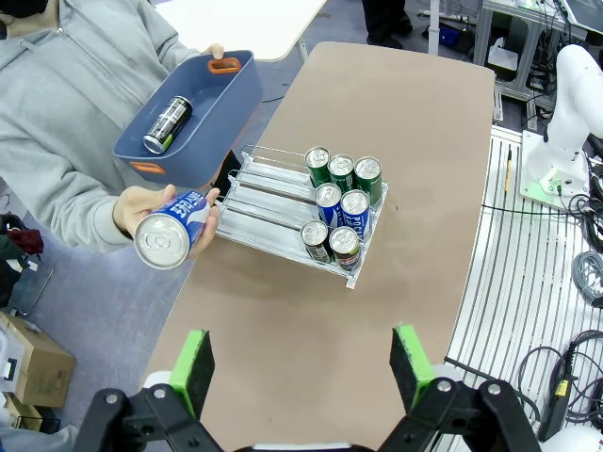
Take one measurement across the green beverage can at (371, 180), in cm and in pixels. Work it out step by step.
Physical size ≈ 4.7 cm
Opposite edges: (356, 181), (381, 180)
Size in the image = √((381 - 356)² + (181 - 180)²) = 25 px
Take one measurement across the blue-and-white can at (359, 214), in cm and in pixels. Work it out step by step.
Physical size ≈ 4.7 cm
Opposite edges: (344, 216), (369, 214)
Size in the image = √((369 - 344)² + (216 - 214)²) = 25 px
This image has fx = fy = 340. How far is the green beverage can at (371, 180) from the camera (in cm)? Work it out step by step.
Distance from the camera = focal length · physical size / size in the image = 340 · 4.7 / 25 = 63.9 cm
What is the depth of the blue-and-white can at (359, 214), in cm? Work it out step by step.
Distance from the camera = focal length · physical size / size in the image = 340 · 4.7 / 25 = 63.9 cm
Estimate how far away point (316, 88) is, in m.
0.948
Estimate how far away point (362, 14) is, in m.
2.542
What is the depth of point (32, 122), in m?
0.467
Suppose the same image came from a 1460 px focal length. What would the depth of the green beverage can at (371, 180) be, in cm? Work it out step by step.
Distance from the camera = focal length · physical size / size in the image = 1460 · 4.7 / 25 = 274.5 cm
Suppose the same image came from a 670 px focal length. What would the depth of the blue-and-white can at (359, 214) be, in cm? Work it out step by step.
Distance from the camera = focal length · physical size / size in the image = 670 · 4.7 / 25 = 126.0 cm
